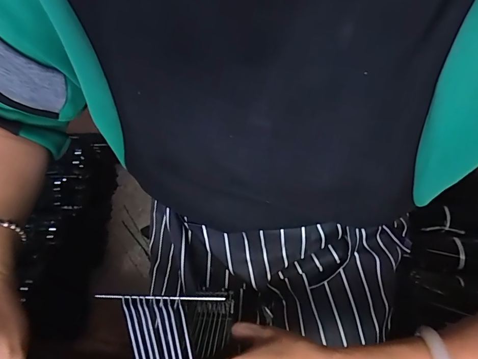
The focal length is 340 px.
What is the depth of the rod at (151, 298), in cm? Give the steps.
Endpoints: (94, 296), (226, 299)
Real size ≈ 10.0 cm
Size in pixels = √((226 − 94)² + (299 − 296)²) = 132 px
Distance = focal length × real size ÷ size in pixels = 340 × 10.0 ÷ 132 = 25.8 cm
